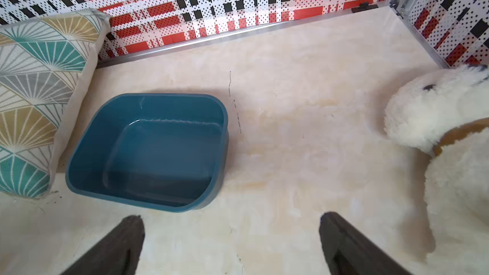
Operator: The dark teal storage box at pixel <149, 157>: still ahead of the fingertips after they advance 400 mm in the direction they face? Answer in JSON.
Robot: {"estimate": false}
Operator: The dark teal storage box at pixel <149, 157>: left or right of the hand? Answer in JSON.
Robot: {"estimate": "left"}
